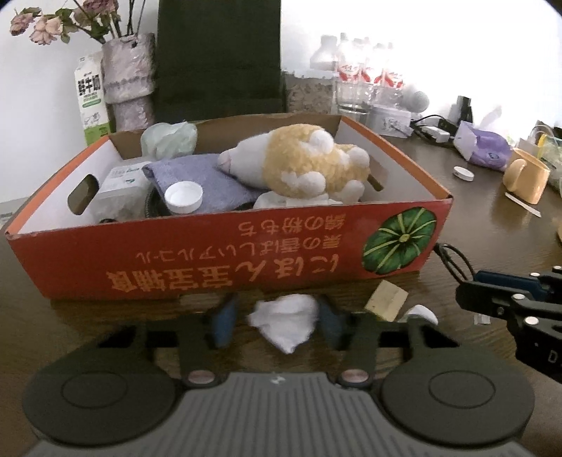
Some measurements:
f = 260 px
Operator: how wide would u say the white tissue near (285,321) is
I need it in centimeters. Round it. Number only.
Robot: 3
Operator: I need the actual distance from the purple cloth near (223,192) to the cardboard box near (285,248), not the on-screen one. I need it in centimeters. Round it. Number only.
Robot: 9
